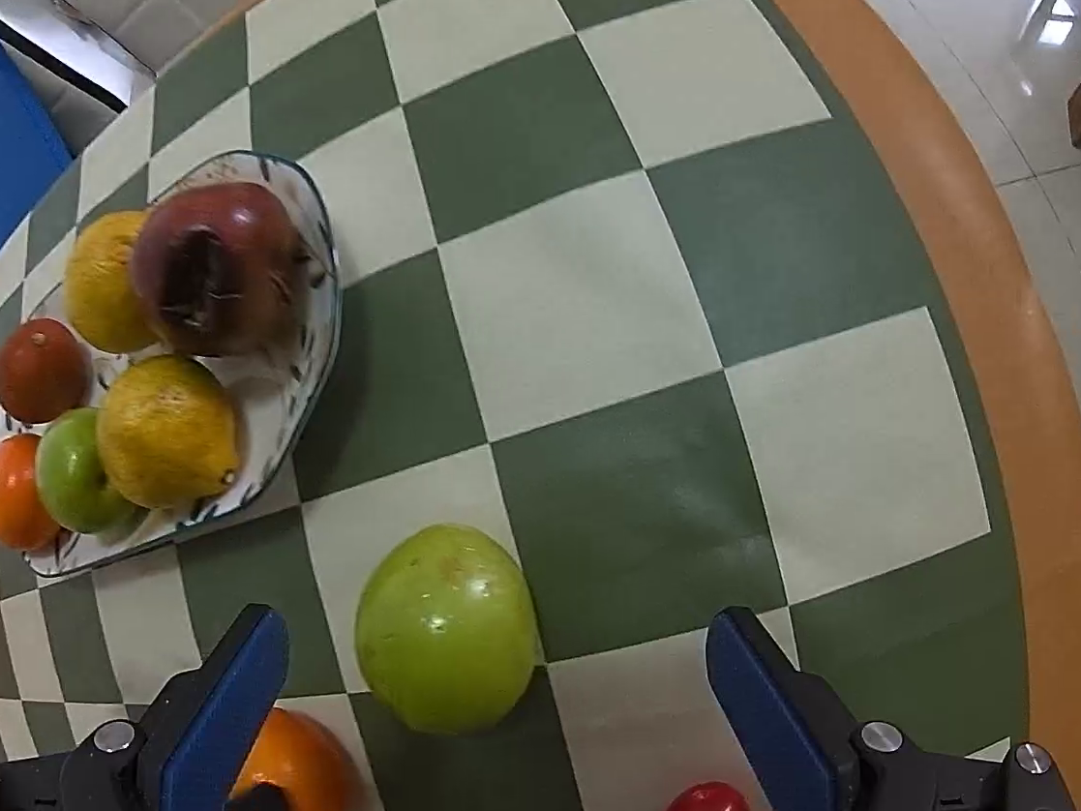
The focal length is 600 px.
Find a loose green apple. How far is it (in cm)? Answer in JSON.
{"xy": [447, 631], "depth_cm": 15.2}
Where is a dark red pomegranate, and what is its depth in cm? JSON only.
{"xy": [220, 268], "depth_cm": 16.9}
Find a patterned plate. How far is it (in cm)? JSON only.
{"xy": [298, 408], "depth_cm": 19.8}
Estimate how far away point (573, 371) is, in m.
0.192
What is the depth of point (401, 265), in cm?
21.6
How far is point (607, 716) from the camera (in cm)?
18.0
